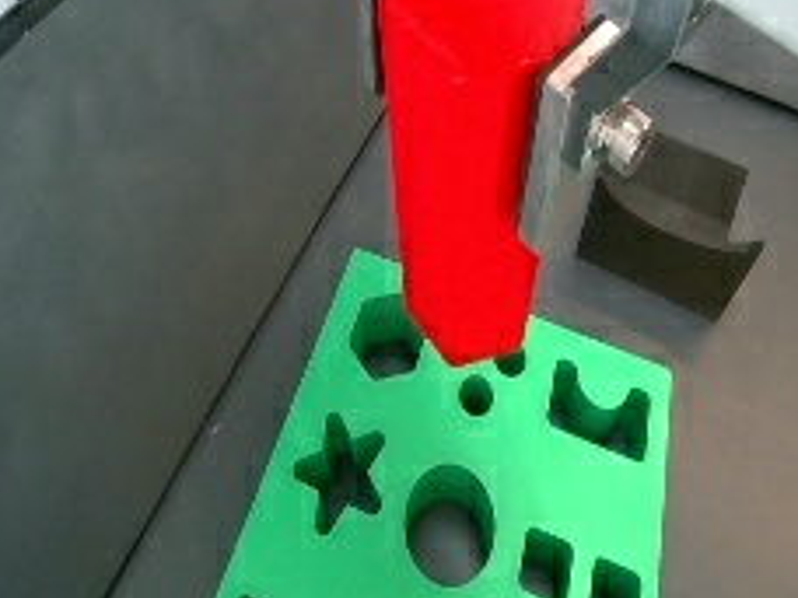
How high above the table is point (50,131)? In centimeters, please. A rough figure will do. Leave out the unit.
13

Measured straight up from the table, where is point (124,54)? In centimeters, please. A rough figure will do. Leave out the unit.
13

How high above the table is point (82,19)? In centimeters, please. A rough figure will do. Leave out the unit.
15

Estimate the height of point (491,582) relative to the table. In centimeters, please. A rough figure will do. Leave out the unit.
5

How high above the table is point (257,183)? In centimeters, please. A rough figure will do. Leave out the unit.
5

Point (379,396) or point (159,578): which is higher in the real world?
point (379,396)

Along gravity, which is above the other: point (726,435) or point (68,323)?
point (68,323)

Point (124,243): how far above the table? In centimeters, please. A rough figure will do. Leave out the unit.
8

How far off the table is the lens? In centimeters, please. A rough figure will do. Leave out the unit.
37

